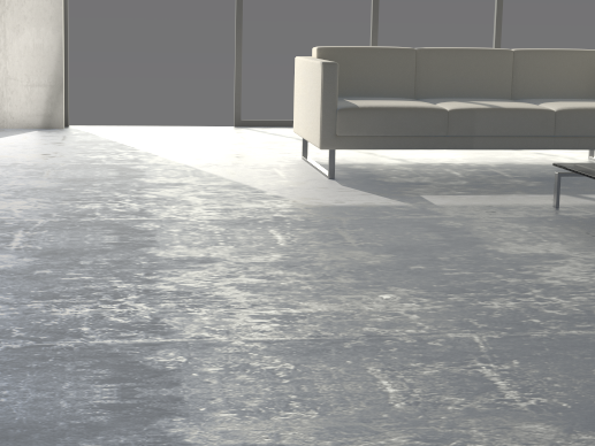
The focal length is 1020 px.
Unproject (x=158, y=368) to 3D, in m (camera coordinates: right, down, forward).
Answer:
(-0.32, 0.33, 2.33)

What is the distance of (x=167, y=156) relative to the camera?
5865 mm

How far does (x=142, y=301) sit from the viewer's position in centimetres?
287

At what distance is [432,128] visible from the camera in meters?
5.20

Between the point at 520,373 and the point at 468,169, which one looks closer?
the point at 520,373

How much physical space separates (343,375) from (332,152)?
292 centimetres

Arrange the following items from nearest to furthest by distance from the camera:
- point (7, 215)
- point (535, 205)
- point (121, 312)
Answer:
point (121, 312)
point (7, 215)
point (535, 205)

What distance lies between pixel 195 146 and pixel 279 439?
4.54m

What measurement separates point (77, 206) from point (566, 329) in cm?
226

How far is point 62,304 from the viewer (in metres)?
2.82

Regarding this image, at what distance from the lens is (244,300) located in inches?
115

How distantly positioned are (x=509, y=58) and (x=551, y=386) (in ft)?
12.5

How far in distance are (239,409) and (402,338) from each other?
0.64 m

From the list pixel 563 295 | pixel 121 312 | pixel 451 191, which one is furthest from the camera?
pixel 451 191

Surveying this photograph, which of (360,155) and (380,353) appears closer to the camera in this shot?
(380,353)

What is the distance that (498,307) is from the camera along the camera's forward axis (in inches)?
115

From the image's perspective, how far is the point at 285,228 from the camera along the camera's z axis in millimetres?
3938

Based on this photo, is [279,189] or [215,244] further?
[279,189]

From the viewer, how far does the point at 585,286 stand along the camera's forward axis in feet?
10.5

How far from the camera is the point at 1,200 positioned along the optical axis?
4354mm

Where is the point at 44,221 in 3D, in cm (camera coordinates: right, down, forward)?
(-99, -1, 394)

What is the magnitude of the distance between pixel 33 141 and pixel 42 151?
18.4 inches

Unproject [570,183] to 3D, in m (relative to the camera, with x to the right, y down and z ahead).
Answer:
(1.38, -0.20, 5.25)
